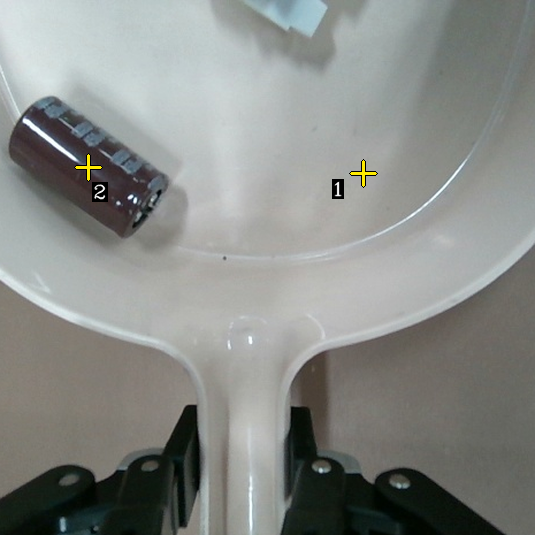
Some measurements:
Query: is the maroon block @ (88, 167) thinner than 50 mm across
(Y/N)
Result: Y
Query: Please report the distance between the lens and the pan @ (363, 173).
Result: roughly 173 mm
